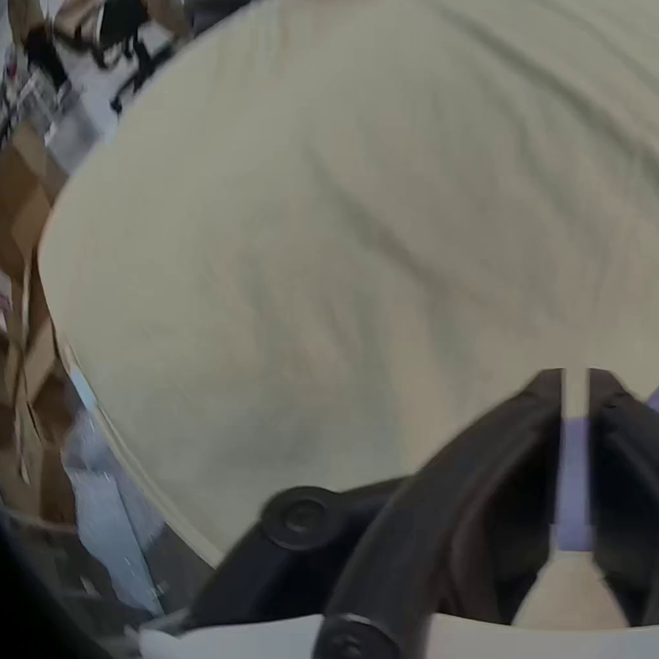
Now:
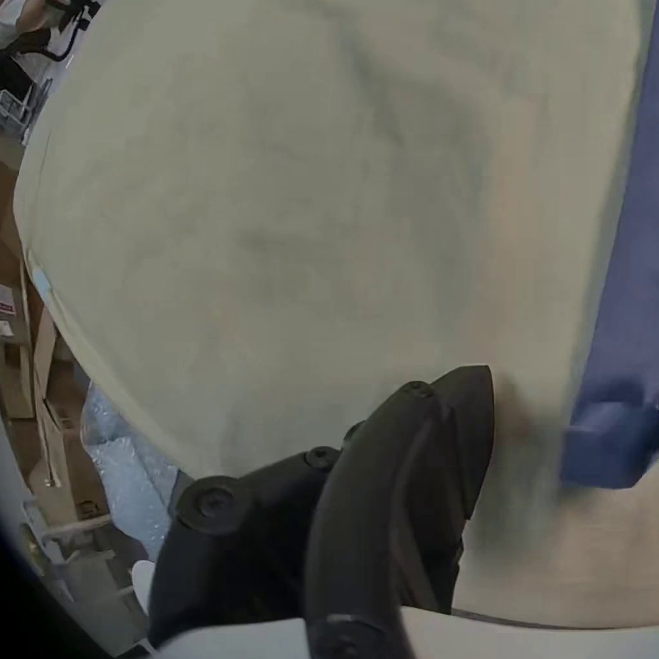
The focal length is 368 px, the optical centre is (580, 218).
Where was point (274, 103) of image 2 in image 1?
[372, 365]
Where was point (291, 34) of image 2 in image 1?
[377, 285]
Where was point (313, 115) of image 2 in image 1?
[416, 391]
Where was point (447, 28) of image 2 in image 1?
[530, 321]
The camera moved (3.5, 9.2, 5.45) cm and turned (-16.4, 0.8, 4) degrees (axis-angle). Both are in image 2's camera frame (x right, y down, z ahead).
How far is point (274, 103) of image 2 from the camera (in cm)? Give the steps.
Match in image 1: (372, 365)
Lens distortion: too large to triangulate
Estimated depth ≈ 13.0 cm
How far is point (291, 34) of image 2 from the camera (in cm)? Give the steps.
Match in image 1: (377, 285)
Lens distortion: too large to triangulate
Estimated depth ≈ 14.2 cm
